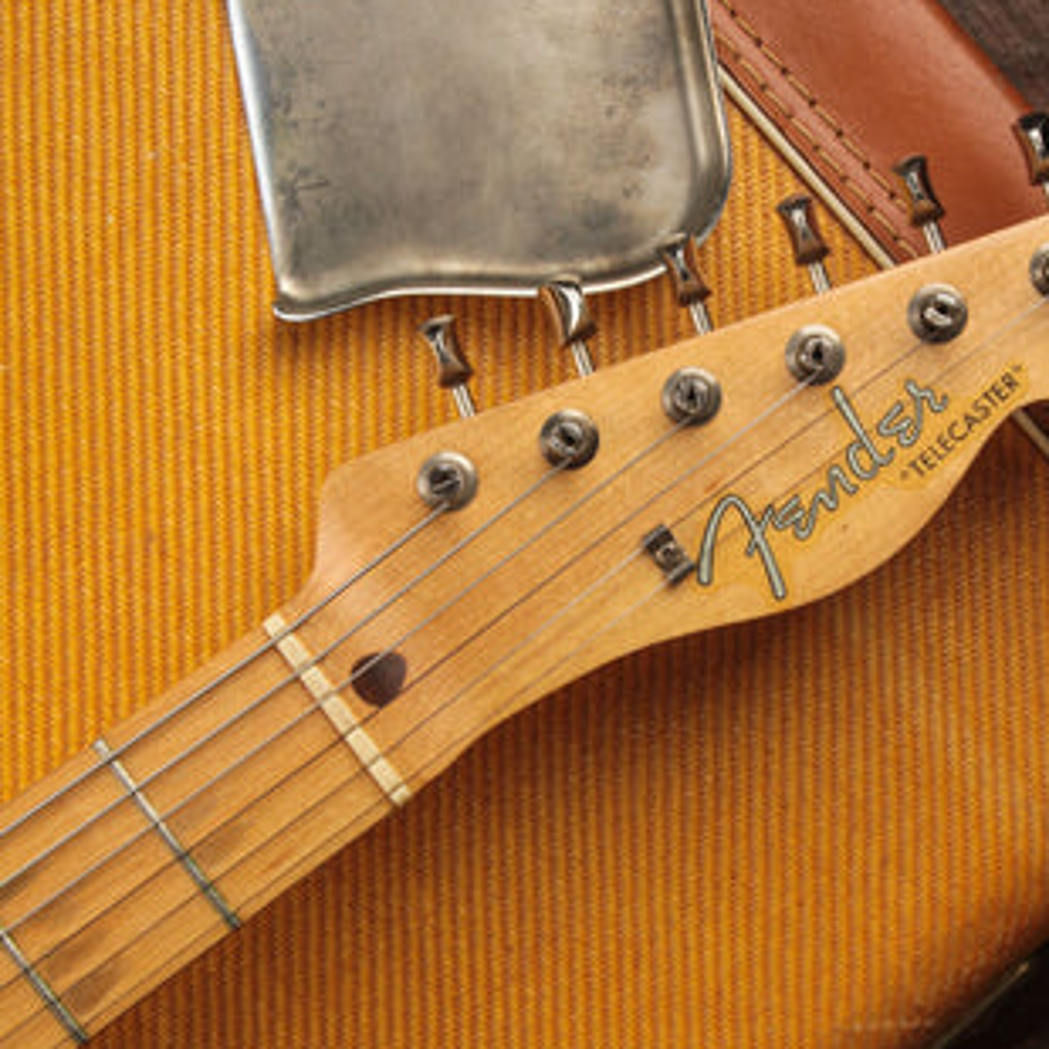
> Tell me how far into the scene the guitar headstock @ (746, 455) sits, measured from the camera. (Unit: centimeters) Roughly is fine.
approx. 46 cm
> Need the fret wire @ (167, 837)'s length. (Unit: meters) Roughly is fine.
approx. 0.04 m
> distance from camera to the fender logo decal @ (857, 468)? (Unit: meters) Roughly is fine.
approx. 0.46 m
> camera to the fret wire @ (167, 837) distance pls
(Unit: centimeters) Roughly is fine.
approx. 46 cm
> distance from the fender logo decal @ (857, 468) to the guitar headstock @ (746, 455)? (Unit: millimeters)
approx. 20 mm
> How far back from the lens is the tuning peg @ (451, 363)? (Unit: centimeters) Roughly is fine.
approx. 46 cm
